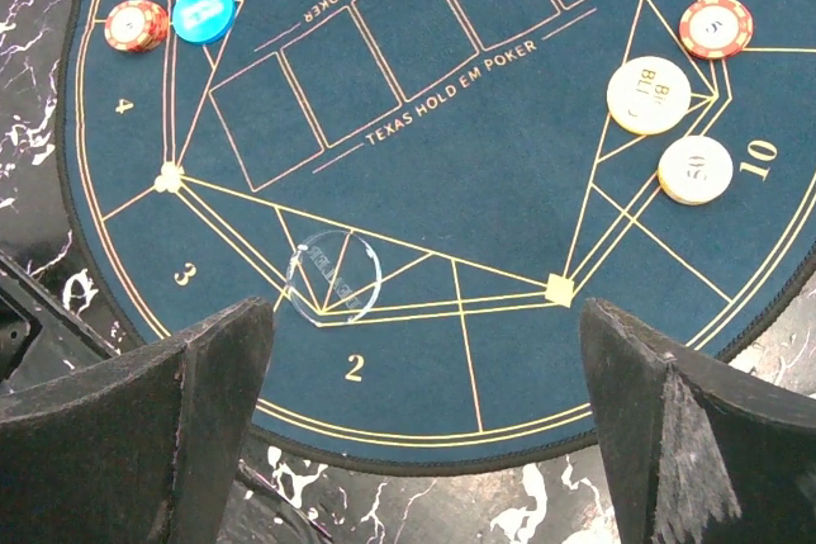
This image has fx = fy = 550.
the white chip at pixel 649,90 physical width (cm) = 5.0
